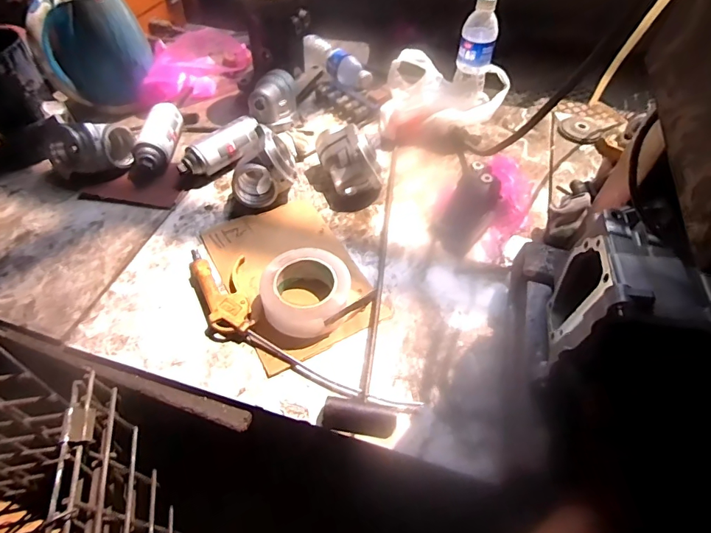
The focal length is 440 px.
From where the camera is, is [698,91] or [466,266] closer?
[698,91]

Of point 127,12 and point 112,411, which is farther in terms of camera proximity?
point 127,12

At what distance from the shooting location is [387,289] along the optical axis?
63.8 cm

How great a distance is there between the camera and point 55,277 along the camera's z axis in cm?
63.7

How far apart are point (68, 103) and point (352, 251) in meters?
0.643

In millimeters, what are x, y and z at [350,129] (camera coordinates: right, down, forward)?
(-9, -231, 741)

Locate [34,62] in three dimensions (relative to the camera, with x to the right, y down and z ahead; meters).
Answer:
(-0.551, -0.351, 0.756)

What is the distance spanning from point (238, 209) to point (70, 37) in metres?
0.440

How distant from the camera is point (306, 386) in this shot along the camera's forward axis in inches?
21.27

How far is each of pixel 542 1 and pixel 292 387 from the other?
8.601ft

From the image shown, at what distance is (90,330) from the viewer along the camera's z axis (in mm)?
577

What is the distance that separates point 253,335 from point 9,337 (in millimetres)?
325

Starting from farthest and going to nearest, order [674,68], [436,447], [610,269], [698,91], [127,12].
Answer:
[127,12], [436,447], [610,269], [674,68], [698,91]

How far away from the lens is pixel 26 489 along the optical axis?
662 millimetres

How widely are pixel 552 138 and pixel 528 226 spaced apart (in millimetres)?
277

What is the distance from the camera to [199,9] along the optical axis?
2.077m

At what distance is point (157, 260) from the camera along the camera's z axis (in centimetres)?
65.2

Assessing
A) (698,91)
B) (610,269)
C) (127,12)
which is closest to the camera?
(698,91)

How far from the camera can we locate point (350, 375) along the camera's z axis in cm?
54.8

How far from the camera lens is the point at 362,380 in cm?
54.1

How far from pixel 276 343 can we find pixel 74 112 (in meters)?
0.661

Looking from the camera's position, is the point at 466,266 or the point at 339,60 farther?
the point at 339,60

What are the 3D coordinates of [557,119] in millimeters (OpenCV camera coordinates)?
(427, -311, 927)
